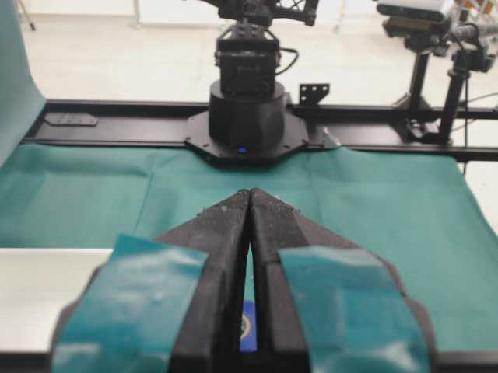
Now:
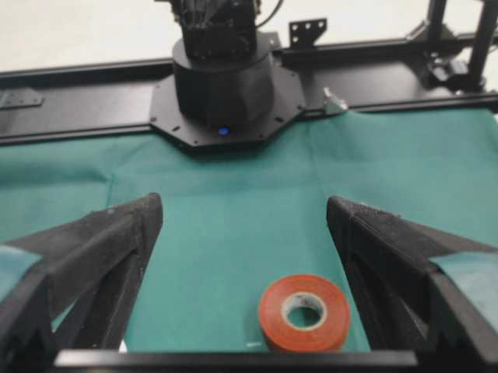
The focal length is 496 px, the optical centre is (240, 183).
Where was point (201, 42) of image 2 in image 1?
[233, 81]
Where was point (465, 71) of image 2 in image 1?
[436, 131]
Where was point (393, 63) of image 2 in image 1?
[380, 123]
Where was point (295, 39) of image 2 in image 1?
[303, 98]
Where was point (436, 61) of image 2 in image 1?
[414, 124]
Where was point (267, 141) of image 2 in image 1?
[276, 161]
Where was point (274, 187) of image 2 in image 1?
[279, 190]
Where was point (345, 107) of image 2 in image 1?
[339, 144]
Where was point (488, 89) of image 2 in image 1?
[454, 145]
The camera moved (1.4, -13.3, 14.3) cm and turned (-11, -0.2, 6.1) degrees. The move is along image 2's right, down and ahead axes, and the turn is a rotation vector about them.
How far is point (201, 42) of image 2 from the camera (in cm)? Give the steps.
Match in image 1: (233, 81)
Lens distortion: small
With the camera's turn undone = (233, 81) rotated by (11, 0.2, -6.1) degrees = (218, -22)
Disparity in y = -22 - 42 = -64 px
Pixels from centre = -22 - 183 = -205 px
Depth = (focal length · move down - pixels from centre · move ahead) / disparity = (496 · (-13.3) - (-205) · 14.3) / (-64) = (-6596.8 - (-2931.5)) / (-64) = -3665.3 / (-64) = 57.3 cm
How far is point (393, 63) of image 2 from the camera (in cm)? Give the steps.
Match in image 1: (380, 123)
Lens distortion: small
With the camera's turn undone = (380, 123) rotated by (11, 0.2, -6.1) degrees = (376, 7)
Disparity in y = 7 - 63 = -56 px
Pixels from centre = 7 - 183 = -176 px
Depth = (focal length · move down - pixels from centre · move ahead) / disparity = (496 · (-13.3) - (-176) · 14.3) / (-56) = (-6596.8 - (-2516.8)) / (-56) = -4080 / (-56) = 72.9 cm
